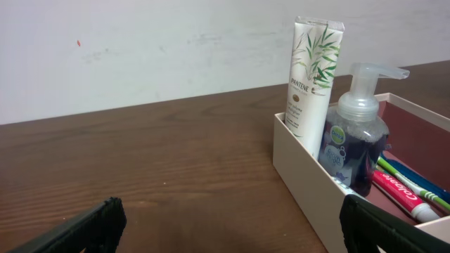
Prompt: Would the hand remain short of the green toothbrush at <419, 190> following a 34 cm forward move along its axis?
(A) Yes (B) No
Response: B

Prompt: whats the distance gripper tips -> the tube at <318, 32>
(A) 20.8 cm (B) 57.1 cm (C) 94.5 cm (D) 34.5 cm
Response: A

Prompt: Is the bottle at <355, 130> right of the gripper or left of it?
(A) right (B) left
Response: A

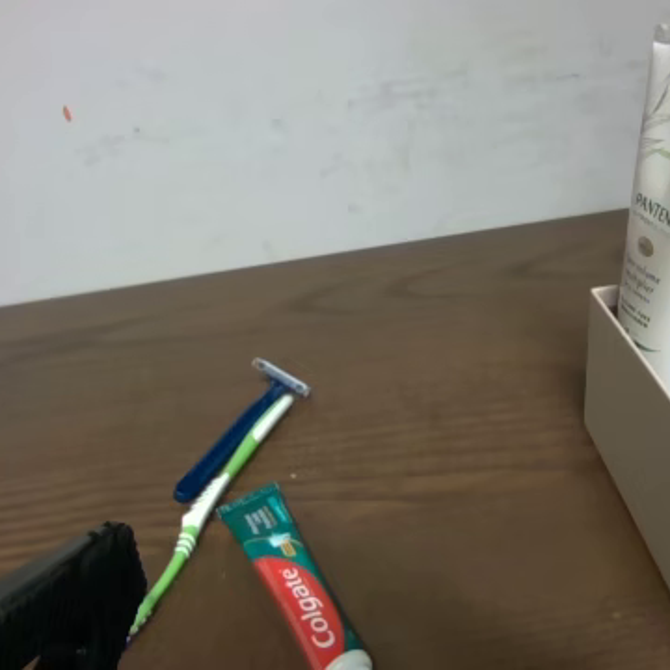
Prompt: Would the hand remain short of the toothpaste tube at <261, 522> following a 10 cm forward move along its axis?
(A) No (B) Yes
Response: B

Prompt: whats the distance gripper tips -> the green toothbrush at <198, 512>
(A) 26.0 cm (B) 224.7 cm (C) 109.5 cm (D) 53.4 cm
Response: A

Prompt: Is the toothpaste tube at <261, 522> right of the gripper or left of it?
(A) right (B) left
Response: B

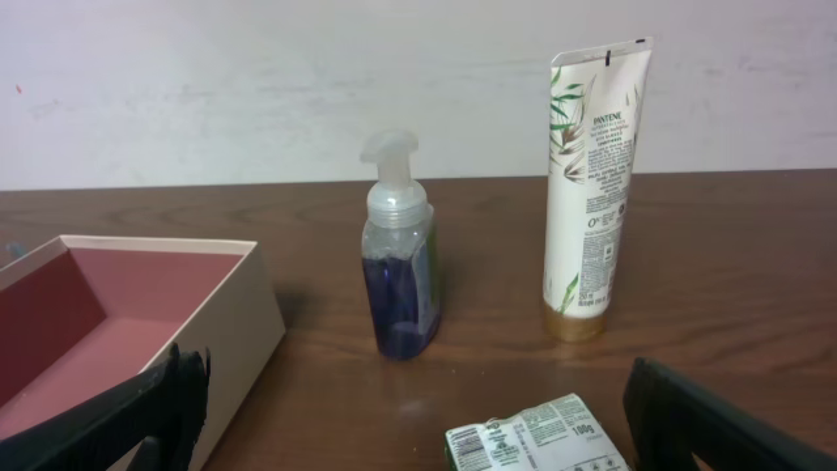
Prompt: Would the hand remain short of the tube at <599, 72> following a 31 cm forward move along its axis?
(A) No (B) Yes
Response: A

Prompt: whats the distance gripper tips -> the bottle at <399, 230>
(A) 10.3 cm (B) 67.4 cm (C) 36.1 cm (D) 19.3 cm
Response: D

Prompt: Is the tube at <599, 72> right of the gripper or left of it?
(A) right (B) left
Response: A

